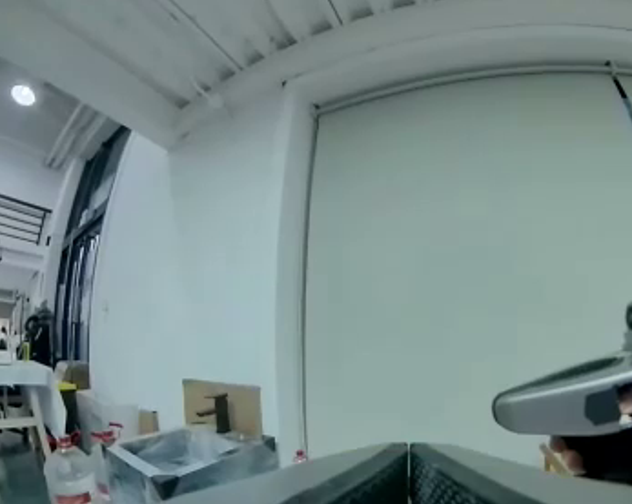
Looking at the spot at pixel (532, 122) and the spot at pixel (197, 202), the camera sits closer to the spot at pixel (532, 122).
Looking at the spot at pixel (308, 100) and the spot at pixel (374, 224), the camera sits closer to the spot at pixel (374, 224).
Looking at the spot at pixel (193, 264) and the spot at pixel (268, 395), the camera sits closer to the spot at pixel (268, 395).
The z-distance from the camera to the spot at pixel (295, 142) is 5.2 ft.
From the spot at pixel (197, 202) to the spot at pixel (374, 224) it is 4.0 ft.
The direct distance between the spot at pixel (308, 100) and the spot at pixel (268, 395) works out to 5.6 ft.
